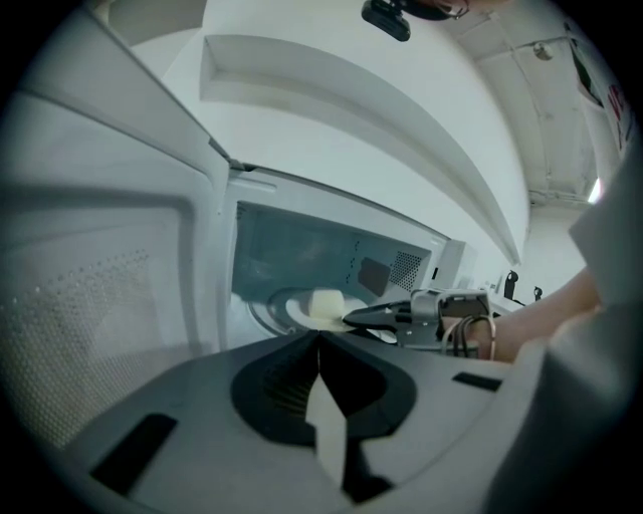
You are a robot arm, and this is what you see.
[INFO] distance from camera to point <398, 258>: 28.2 cm
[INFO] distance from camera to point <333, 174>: 46.3 cm
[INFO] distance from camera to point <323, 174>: 45.3 cm
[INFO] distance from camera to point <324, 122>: 40.7 cm
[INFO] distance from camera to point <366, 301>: 35.3 cm
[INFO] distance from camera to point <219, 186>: 9.0 cm
